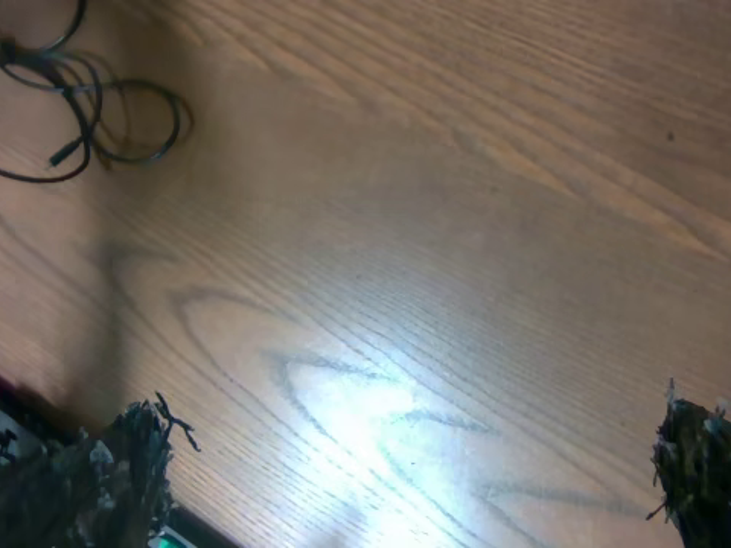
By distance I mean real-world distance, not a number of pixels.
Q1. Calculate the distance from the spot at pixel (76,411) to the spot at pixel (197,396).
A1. 138 millimeters

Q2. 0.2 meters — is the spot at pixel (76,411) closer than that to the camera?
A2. No

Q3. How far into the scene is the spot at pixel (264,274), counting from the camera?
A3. 423 millimeters

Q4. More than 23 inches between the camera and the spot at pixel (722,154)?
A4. No

